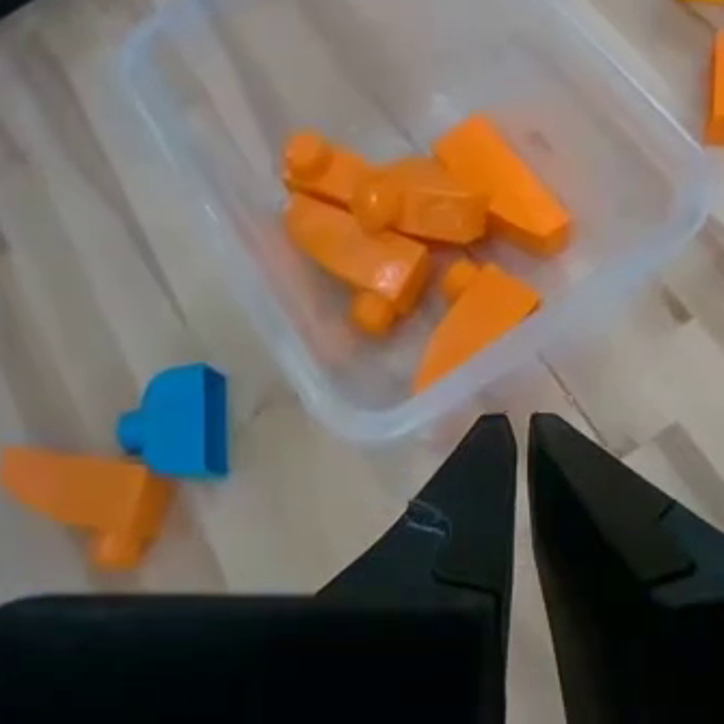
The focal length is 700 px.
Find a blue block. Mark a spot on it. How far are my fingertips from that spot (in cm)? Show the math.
Where the fingertips would meet: at (534, 448), depth ≈ 10.9 cm
Blue block: at (173, 433), depth ≈ 40.0 cm
Forward = object depth − fingertip depth = 40.0 − 10.9 = 29.1 cm
Right of the fingertips ≈ -17.8 cm
Down from the fingertips ≈ 4.1 cm
Distance = √(forward² + right² + down²) = √(29.1² + (-17.8)² + 4.1²) = 34.4 cm
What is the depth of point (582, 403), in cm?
40.4
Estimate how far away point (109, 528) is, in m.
0.387
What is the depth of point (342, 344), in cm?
43.6
